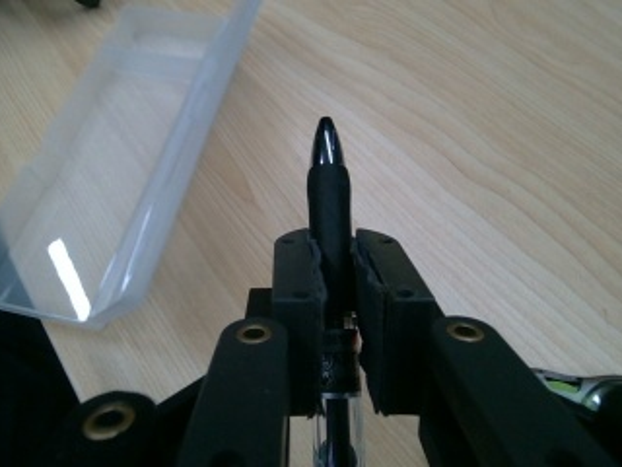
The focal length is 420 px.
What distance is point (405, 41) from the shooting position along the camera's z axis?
29.4 centimetres

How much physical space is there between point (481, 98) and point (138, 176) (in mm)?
216

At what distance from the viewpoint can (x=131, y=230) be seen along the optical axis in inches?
8.87

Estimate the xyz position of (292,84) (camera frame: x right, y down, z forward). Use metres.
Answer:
(-0.012, -0.097, 0.275)

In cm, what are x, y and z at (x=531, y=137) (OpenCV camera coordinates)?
(13.2, -5.8, 25.8)

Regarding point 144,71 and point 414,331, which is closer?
point 414,331

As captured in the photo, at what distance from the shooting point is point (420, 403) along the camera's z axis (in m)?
0.07

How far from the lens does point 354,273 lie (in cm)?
9.5

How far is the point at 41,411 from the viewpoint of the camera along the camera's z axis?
0.844ft

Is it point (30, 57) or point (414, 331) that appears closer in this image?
point (414, 331)

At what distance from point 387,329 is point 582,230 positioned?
0.668 ft

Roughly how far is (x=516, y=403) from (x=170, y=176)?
22.3 cm

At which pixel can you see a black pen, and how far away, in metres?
(331, 199), 0.098 metres

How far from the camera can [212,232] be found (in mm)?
226

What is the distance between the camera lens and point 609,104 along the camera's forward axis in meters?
0.27

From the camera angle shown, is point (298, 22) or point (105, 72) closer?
point (105, 72)

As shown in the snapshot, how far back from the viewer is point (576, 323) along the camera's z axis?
20.6cm

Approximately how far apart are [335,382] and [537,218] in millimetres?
189
